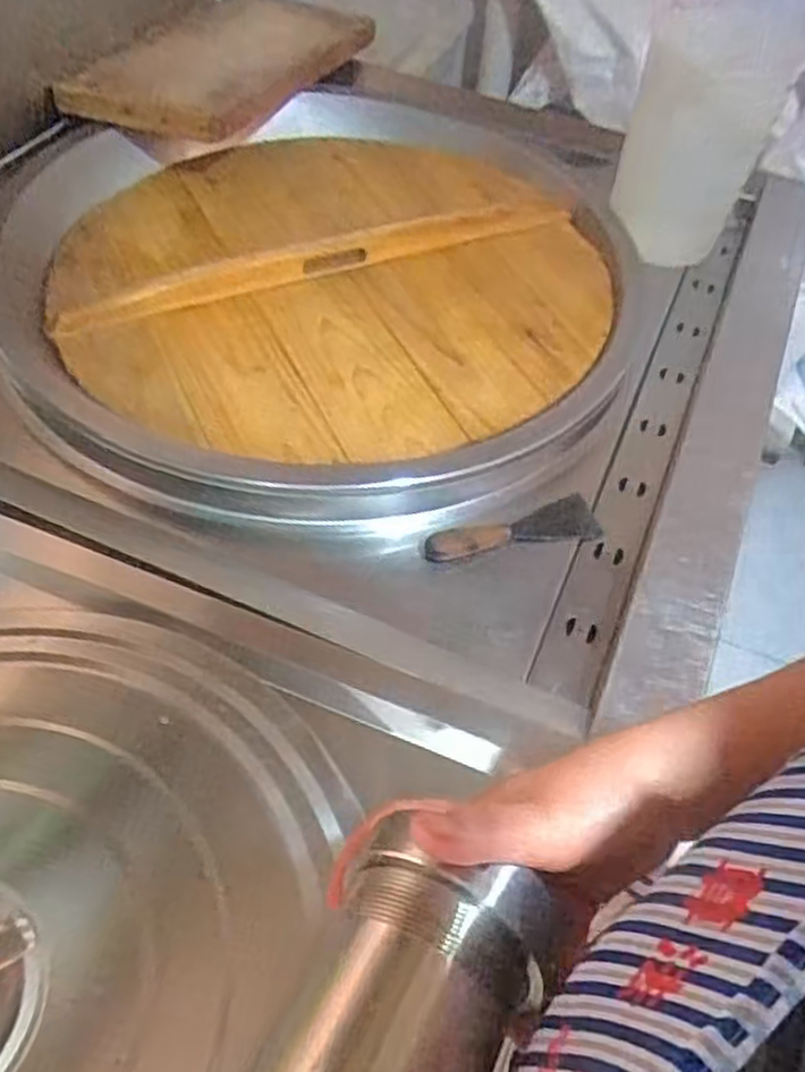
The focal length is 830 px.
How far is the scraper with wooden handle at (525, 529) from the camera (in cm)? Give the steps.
Endpoints: (422, 547), (597, 520)
Physical size ≈ 17.6 cm
Size in the image = √((597 − 422)² + (547 − 520)²) = 177 px
Distance = focal length × physical size ÷ size in the image = 830 × 17.6 ÷ 177 = 82.5 cm
